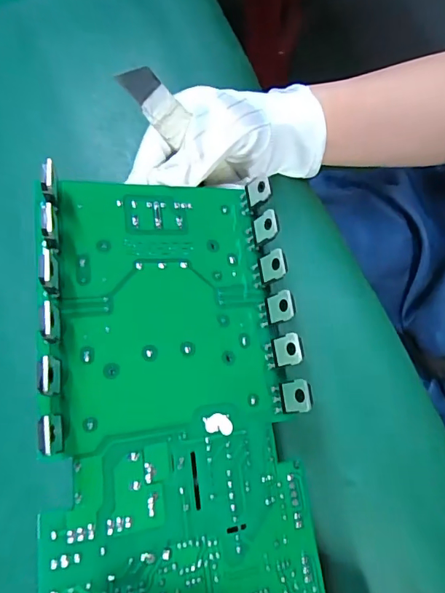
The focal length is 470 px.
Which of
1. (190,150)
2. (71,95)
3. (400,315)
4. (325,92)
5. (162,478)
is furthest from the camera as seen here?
(400,315)

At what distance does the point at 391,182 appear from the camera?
1.353 feet

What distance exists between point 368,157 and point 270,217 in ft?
0.491

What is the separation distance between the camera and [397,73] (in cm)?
33.8

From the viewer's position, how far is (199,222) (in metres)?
0.268

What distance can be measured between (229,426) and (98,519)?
0.233ft

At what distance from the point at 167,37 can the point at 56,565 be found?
382 millimetres

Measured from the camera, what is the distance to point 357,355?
1.067 feet

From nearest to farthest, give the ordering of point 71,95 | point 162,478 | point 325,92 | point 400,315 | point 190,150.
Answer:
point 162,478, point 190,150, point 325,92, point 71,95, point 400,315

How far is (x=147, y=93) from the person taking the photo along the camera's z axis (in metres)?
0.246

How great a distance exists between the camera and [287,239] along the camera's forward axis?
0.333 metres

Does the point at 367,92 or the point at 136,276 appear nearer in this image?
the point at 136,276

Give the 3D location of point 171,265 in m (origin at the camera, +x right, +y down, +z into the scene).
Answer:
(-0.028, -0.018, 0.256)

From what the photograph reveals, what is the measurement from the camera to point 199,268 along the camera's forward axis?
0.857 feet

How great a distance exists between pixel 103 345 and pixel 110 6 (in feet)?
1.103

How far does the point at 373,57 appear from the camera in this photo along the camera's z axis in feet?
5.105

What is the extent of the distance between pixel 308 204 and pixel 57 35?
27.2 centimetres

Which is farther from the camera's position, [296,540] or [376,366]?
[376,366]

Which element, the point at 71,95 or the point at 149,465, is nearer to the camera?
the point at 149,465

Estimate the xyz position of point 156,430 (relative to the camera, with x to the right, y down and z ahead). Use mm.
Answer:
(-31, 63, 232)

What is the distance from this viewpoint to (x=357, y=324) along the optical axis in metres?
0.329

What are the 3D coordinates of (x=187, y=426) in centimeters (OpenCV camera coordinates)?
(-1.7, 6.3, 23.8)

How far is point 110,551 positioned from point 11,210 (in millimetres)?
253
